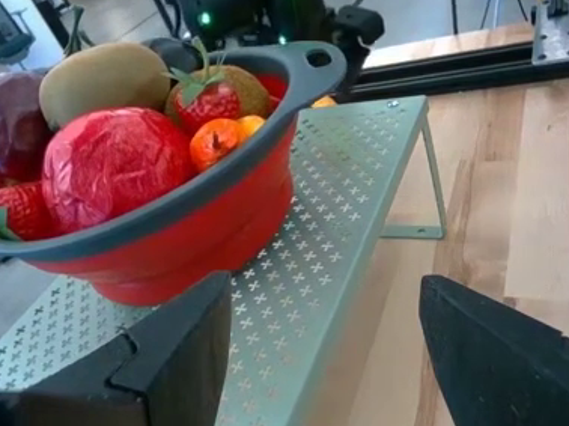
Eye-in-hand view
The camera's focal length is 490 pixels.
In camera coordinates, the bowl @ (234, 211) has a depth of 23.5 cm.
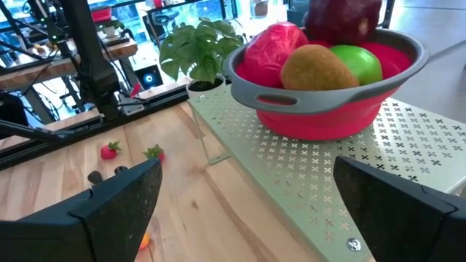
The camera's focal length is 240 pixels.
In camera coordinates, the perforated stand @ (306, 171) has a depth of 22.5 cm.
